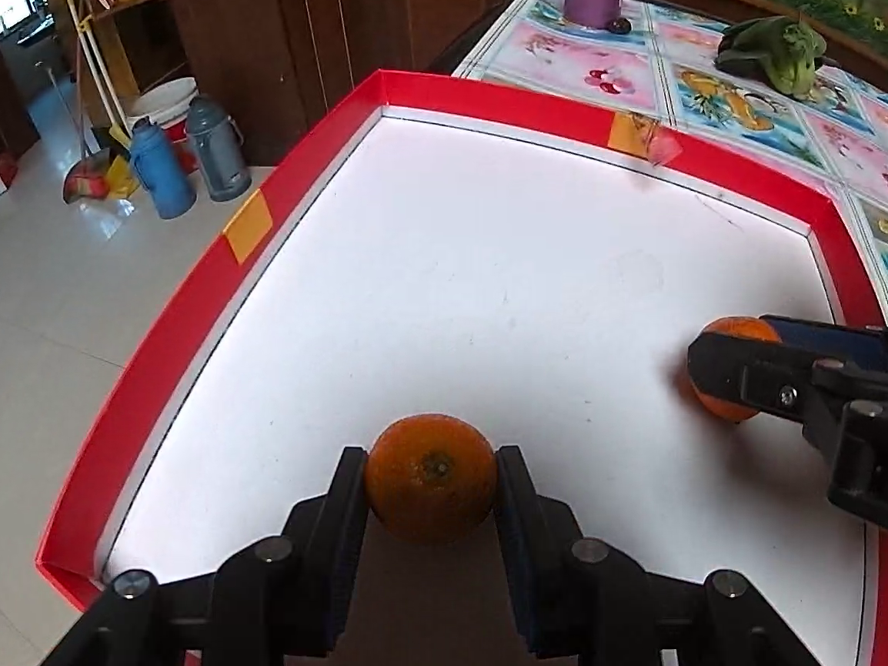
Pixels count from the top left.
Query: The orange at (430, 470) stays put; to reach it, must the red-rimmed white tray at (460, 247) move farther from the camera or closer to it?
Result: closer
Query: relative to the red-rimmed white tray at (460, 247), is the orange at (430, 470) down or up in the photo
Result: down
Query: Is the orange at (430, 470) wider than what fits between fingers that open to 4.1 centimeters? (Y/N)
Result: N
